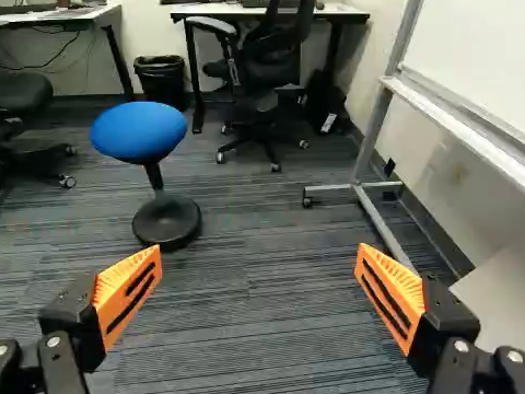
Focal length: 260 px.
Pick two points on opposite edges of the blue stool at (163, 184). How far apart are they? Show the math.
Real size ≈ 60.9 cm
Endpoints: (125, 103), (189, 241)
Size in pixels = √((189 - 125)² + (241 - 103)²) = 152 px
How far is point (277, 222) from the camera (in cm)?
132.0
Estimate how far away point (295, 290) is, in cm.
104.8
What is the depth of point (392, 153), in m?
1.500
